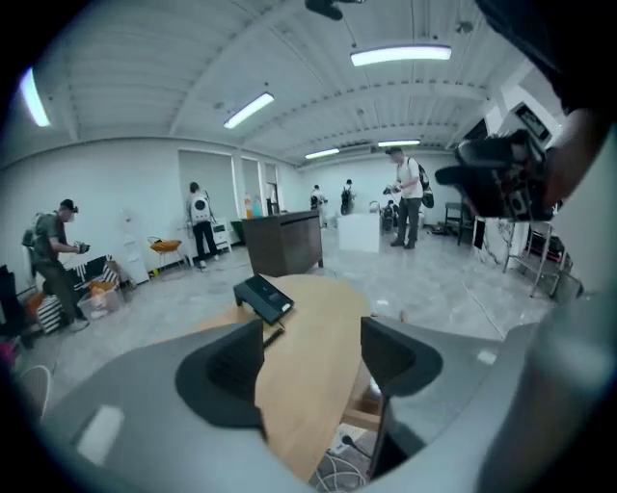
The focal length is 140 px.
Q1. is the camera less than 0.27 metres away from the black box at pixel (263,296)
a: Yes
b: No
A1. b: No

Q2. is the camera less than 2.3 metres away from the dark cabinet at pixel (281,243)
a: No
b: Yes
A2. b: Yes

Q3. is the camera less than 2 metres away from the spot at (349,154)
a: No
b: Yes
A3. a: No

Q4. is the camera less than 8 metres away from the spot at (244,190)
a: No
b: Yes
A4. b: Yes

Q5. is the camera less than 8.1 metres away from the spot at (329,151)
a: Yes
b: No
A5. a: Yes

